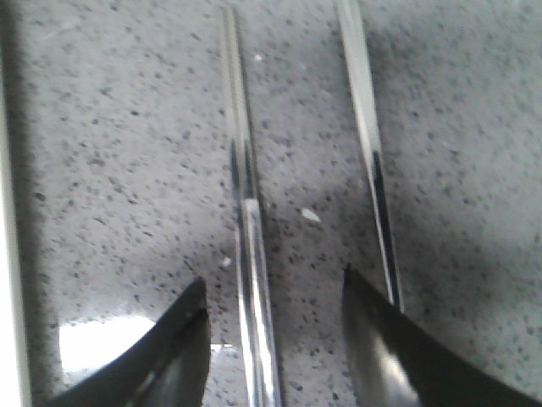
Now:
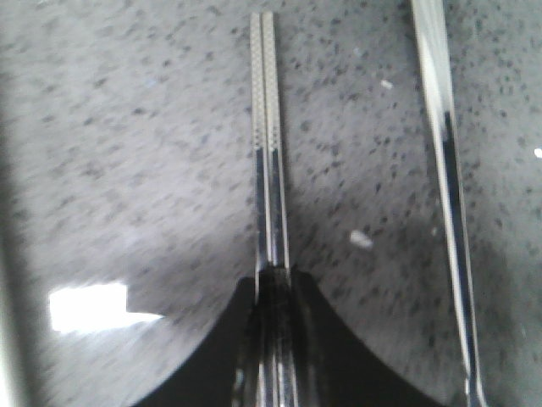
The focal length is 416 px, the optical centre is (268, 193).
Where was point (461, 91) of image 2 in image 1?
[381, 96]
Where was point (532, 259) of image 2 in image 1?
[445, 230]
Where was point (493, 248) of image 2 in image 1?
[413, 219]
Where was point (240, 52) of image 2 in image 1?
[214, 68]
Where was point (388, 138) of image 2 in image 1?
[328, 133]
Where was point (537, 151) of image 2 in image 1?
[443, 142]
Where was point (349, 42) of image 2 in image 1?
[296, 60]
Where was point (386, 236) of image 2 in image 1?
[330, 212]
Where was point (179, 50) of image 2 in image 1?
[167, 66]
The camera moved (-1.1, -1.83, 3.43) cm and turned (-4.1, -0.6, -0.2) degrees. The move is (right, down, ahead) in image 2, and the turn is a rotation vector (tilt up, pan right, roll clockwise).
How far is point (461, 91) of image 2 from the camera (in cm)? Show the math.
Same point in image 1: (381, 96)
Lens distortion: small
Without the rotation = (381, 96) rotated by (4.1, 0.6, 0.2) degrees = (388, 64)
Disparity in x = 388 − 461 = -73 px
Pixels from centre = 388 − 268 = 120 px
Depth = (focal length × move right − pixels from centre × move ahead) / disparity = (416 × (-1.1) − 120 × 3.43) / (-73) = (-457.6 − 411.6) / (-73) = -869.2 / (-73) = 11.9 cm
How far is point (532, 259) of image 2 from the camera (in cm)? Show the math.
Same point in image 1: (445, 230)
Lens distortion: small
Without the rotation = (445, 230) rotated by (4.1, 0.6, 0.2) degrees = (449, 201)
Disparity in x = 449 − 532 = -83 px
Pixels from centre = 449 − 268 = 181 px
Depth = (focal length × move right − pixels from centre × move ahead) / disparity = (416 × (-1.1) − 181 × 3.43) / (-83) = (-457.6 − 620.83) / (-83) = -1078.43 / (-83) = 13.0 cm
